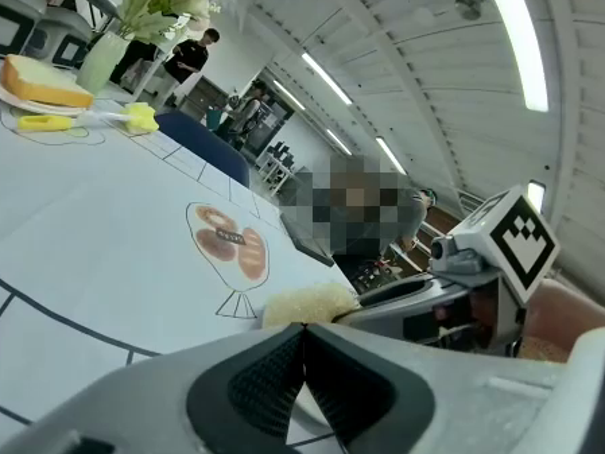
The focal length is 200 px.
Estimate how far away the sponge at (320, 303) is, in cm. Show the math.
Real size: about 8.0 cm
Edges: (264, 308), (357, 300)
Size in the image = sqrt((357 - 264)^2 + (308 - 300)^2) = 93 px
Distance = focal length * real size / size in the image = 200 * 8.0 / 93 = 17.2 cm
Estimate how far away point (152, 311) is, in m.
0.10
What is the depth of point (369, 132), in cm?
417.9
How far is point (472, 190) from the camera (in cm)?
324.0
